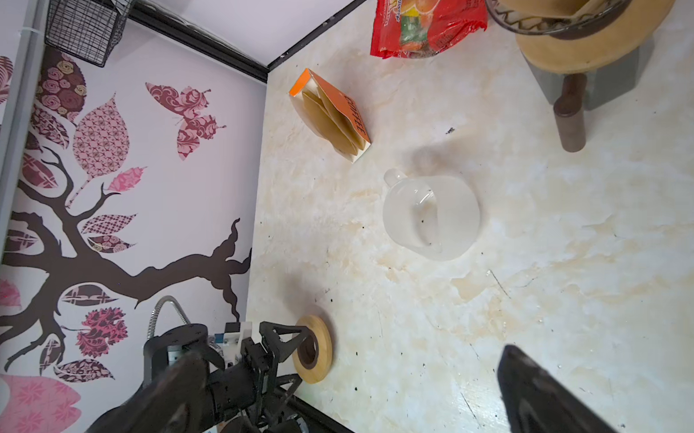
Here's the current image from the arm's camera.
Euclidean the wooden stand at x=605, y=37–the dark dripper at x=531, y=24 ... 64mm
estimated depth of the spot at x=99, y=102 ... 607mm
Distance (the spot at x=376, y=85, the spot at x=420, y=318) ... 362mm
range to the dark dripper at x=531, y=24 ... 191mm
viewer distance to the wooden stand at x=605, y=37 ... 205mm
